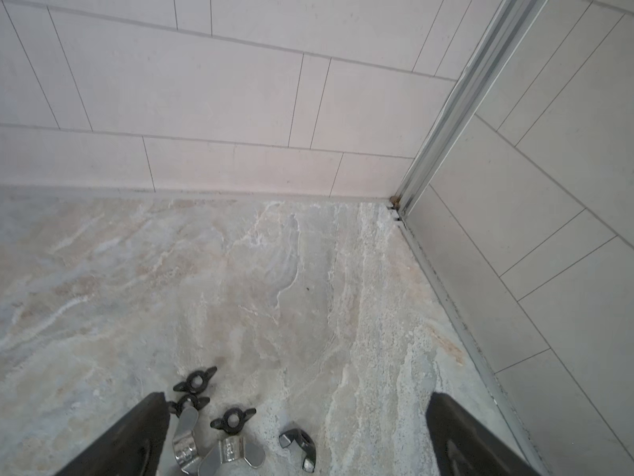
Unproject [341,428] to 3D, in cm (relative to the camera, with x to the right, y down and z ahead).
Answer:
(2.3, 17.5, 25.5)

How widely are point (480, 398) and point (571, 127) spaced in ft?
0.975

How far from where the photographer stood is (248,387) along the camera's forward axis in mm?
256

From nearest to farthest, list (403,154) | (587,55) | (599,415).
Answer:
(599,415) → (587,55) → (403,154)

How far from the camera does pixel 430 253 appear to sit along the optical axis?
1.664 ft

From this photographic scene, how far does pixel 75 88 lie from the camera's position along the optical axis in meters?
0.312

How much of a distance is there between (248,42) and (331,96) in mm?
128

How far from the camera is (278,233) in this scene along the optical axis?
0.403 meters

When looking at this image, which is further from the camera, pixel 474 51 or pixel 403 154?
pixel 403 154

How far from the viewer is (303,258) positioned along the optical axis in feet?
1.254

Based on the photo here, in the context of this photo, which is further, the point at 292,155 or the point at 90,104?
the point at 292,155

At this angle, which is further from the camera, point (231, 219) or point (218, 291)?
point (231, 219)

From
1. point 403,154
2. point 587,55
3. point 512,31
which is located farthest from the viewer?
point 403,154

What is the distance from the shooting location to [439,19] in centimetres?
37.1

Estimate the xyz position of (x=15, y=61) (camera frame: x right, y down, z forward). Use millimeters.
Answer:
(-335, -184, 281)

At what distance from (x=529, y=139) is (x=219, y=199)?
427 mm

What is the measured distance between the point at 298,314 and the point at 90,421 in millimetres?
216

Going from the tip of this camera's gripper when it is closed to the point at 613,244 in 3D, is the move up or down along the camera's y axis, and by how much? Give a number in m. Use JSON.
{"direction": "up", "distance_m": 0.049}

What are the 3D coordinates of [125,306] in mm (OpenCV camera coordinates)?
(-212, 71, 274)

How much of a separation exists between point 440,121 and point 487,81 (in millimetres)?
77

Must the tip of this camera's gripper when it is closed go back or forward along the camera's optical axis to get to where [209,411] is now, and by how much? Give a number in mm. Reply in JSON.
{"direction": "forward", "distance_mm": 144}

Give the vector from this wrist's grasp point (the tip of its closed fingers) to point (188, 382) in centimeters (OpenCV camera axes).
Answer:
(-11.4, 7.3, 14.7)

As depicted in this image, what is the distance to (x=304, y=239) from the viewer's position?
40.7 cm

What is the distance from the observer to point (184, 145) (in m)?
0.391

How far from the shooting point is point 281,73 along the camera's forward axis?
0.363 meters

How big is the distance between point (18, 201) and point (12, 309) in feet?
0.541

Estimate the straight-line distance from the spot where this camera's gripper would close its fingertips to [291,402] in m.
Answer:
0.195
